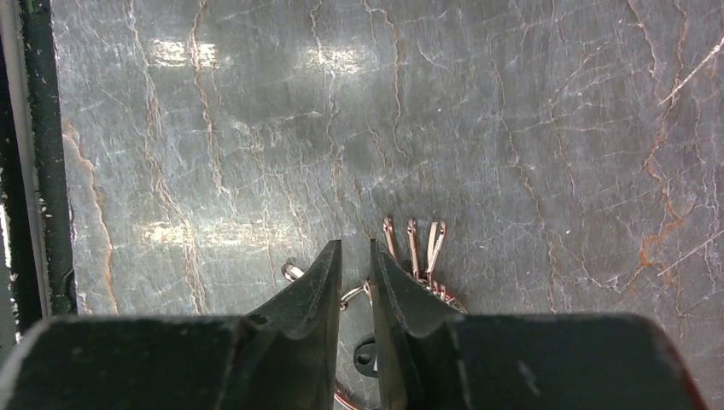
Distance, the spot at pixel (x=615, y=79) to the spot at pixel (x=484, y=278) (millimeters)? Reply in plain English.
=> Measured point to point, the spot at pixel (x=615, y=79) and the spot at pixel (x=484, y=278) are 117 millimeters apart.
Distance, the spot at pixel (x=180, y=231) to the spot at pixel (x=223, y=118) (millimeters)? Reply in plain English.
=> Measured point to point, the spot at pixel (x=180, y=231) and the spot at pixel (x=223, y=118) are 60 millimeters apart.
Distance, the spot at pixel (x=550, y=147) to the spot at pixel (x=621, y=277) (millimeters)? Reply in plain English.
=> Measured point to point, the spot at pixel (x=550, y=147) and the spot at pixel (x=621, y=277) are 82 millimeters apart.
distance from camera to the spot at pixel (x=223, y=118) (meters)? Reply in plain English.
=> The z-distance from the camera to the spot at pixel (x=223, y=118) is 0.175 meters.
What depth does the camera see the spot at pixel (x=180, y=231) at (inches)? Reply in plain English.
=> Looking through the camera, the spot at pixel (x=180, y=231) is about 7.2 inches away.
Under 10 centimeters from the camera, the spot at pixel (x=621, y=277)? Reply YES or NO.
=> NO
